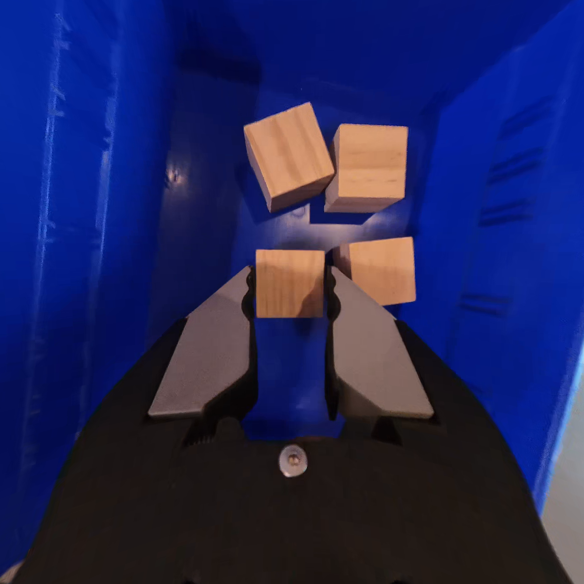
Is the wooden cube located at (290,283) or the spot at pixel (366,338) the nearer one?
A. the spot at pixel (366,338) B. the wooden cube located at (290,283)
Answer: A
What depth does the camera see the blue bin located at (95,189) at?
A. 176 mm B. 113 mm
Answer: B
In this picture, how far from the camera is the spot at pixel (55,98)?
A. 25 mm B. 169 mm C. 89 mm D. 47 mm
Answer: C
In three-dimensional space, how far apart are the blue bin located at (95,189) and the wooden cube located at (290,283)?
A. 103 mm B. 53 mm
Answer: A
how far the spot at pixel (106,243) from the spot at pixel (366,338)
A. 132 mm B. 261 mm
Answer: A
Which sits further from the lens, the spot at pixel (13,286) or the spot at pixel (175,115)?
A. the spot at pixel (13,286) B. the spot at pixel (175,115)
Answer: B
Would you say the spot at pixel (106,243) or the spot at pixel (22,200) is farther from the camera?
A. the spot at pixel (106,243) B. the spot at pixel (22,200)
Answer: A
